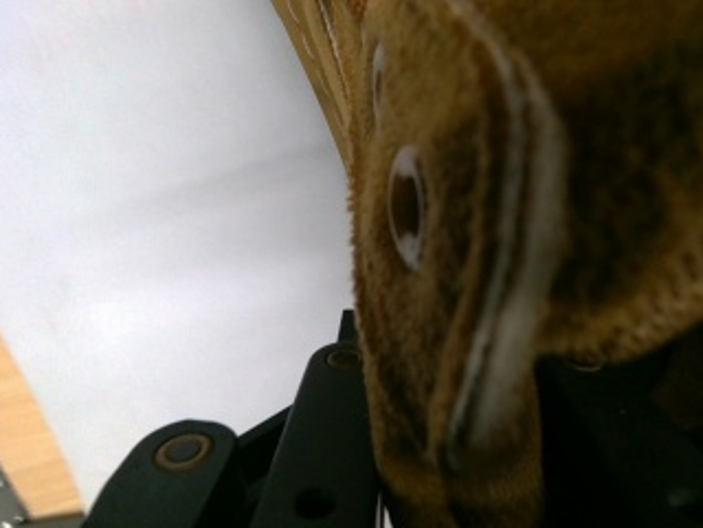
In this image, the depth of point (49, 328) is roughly 0.195 metres.
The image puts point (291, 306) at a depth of 0.189 metres.
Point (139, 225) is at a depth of 0.183 metres.
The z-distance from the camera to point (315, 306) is 0.189 metres.
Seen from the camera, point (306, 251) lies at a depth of 0.184 metres.
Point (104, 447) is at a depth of 0.208 metres.
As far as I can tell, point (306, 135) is 0.172 metres from the camera.
